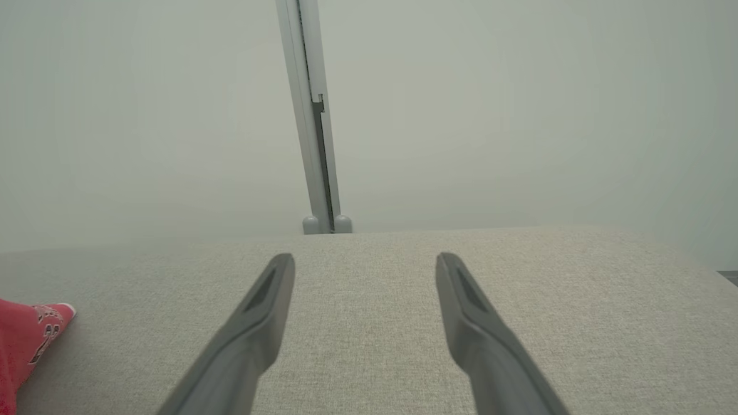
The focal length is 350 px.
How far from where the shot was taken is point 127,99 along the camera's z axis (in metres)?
0.705

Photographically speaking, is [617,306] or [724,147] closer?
[617,306]

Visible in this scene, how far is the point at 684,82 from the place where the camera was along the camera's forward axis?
64.6 centimetres

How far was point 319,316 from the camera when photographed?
312 millimetres

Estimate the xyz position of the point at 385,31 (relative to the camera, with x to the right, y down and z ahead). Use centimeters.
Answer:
(2.8, -30.9, 64.1)

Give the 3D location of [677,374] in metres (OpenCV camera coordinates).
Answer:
(0.222, 0.120, 0.243)

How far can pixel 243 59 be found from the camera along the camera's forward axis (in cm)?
67.0

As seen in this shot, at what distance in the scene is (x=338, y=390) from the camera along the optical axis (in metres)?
0.242

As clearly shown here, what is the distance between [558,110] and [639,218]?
1.057 ft

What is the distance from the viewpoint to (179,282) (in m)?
0.377

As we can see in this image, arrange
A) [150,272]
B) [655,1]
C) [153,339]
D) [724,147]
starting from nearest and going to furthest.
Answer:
[153,339]
[150,272]
[655,1]
[724,147]

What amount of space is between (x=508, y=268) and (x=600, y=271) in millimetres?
92

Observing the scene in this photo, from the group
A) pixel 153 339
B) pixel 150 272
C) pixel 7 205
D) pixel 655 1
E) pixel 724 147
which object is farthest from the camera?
pixel 7 205

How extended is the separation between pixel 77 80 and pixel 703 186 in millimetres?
1295

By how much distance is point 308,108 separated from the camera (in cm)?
71.1

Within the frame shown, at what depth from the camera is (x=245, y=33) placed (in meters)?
0.651

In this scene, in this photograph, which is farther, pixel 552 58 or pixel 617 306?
pixel 552 58

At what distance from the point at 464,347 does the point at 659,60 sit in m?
0.796

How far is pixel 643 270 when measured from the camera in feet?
1.197

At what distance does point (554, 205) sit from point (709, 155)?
0.301 metres

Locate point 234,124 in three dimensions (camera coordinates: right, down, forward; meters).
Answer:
(-0.276, -0.170, 0.723)

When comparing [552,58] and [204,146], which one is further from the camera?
[204,146]

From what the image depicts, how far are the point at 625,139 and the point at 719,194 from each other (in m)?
0.260
